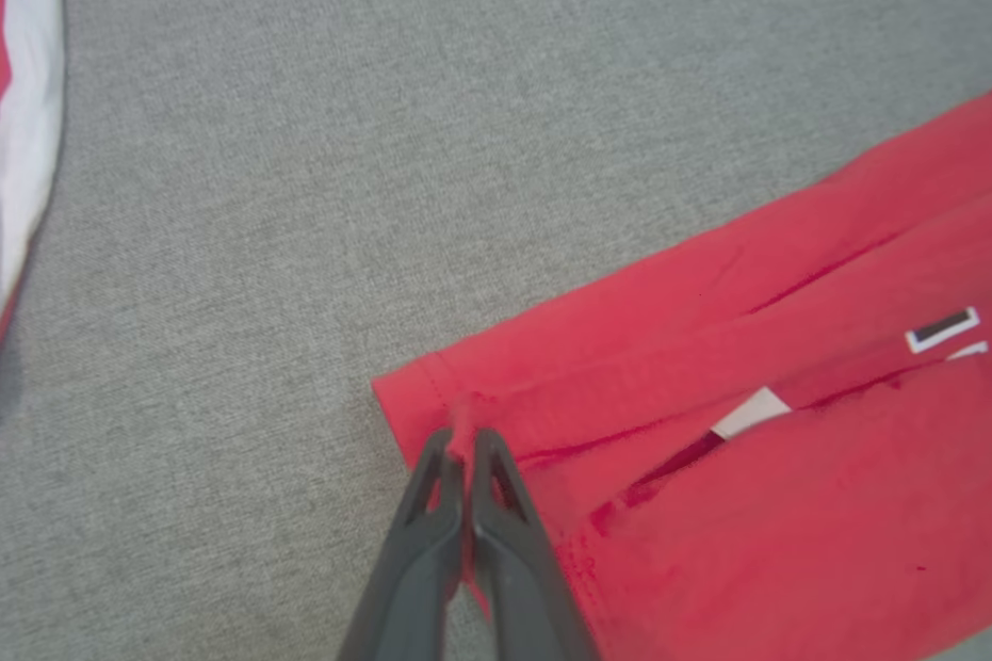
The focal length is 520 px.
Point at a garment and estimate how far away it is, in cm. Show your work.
Location: (896, 333)
Edges: (766, 206), (968, 635)
Size in the image = √((968 - 766)² + (635 - 206)²) = 474 px
Real size ≈ 13.7 cm
Depth = focal length · real size / size in the image = 520 · 13.7 / 474 = 15.0 cm
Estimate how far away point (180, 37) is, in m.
0.153
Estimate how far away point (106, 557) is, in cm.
12.7
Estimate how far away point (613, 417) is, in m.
0.135
